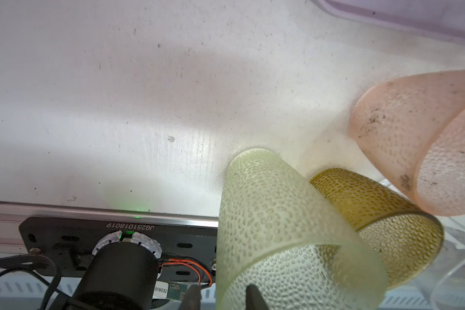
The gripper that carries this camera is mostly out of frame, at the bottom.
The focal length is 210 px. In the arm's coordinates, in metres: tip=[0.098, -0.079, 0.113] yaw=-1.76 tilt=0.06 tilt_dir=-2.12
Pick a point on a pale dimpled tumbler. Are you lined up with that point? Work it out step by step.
Pale dimpled tumbler: pixel (433, 126)
Spot straight below the gripper: (220, 300)
Gap right in the picture ~ 0.105 m
Gap up in the picture ~ 0.064 m
Picture right, in the arm's axes = (cos(yaw), sin(yaw)) = (cos(-1.76), sin(-1.76)) = (-0.188, -0.982)
Picture up, in the arm's axes = (-sin(yaw), cos(yaw)) = (0.982, -0.188)
Move = gap right * picture right + gap up * picture up = 0.105 * (-0.188, -0.982) + 0.064 * (0.982, -0.188) = (0.043, -0.115) m
New position = tip + move = (0.098, -0.079) + (0.043, -0.115) = (0.141, -0.194) m
Distance to move = sqrt(0.043**2 + (-0.115)**2) = 0.123 m
Lined up (within 0.02 m)? 0.123 >= 0.02, so no
